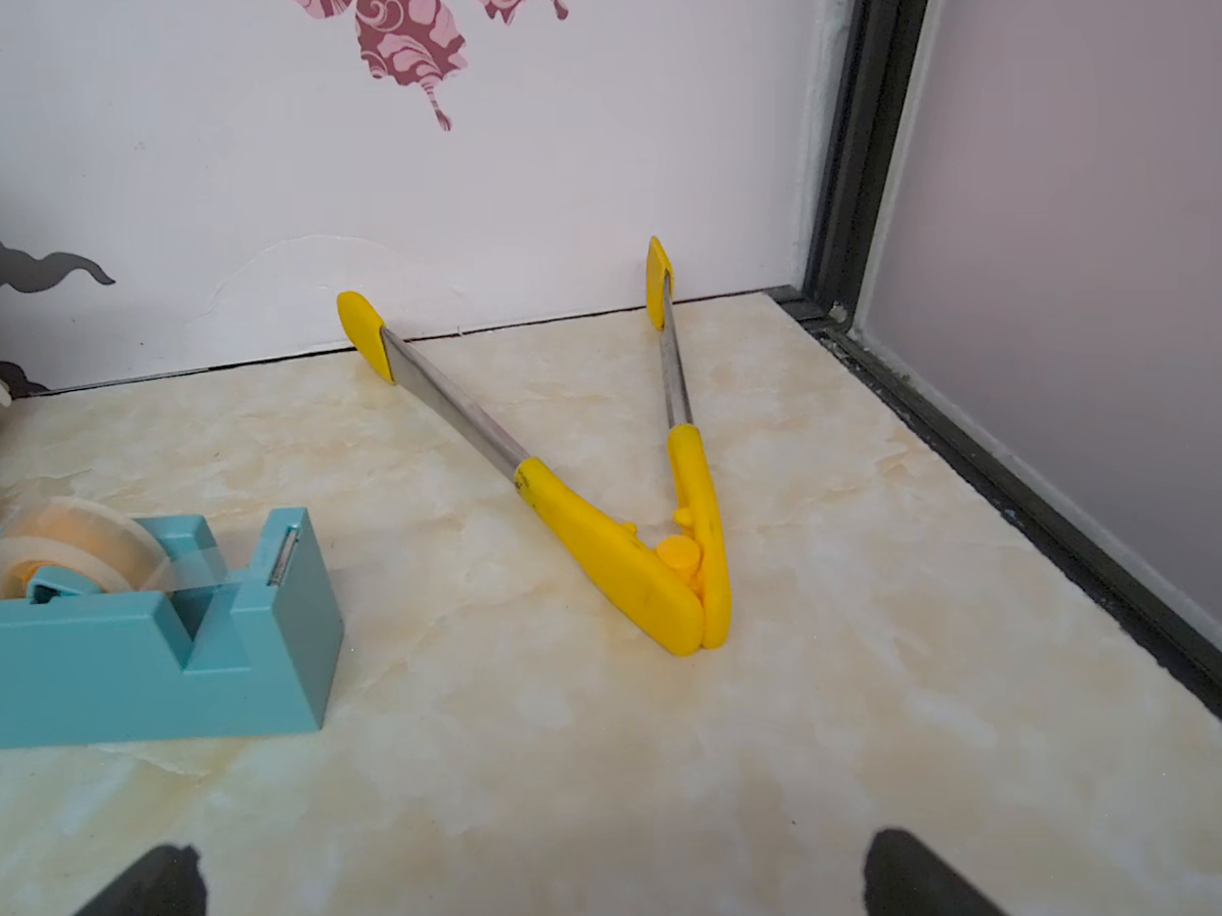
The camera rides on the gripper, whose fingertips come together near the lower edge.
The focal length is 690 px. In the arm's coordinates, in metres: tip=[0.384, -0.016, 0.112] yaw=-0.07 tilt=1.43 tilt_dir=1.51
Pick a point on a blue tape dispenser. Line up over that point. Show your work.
Blue tape dispenser: pixel (125, 630)
Where the gripper would land: below the picture
Offset right in the picture ≈ -0.128 m
Offset up in the picture ≈ 0.098 m
Picture right, in the arm's axes = (cos(yaw), sin(yaw)) = (cos(-0.07), sin(-0.07)) = (0.998, -0.070)
Picture up, in the arm's axes = (-sin(yaw), cos(yaw)) = (0.070, 0.998)
Move = offset right × picture right + offset up × picture up = -0.128 × (0.998, -0.070) + 0.098 × (0.070, 0.998) = (-0.121, 0.107) m
New position = tip + move = (0.384, -0.016) + (-0.121, 0.107) = (0.263, 0.091) m
Length of the move = √((-0.121)² + 0.107²) = 0.162 m
Lined up before moving (within 0.02 m)? 0.162 ≥ 0.02, so no
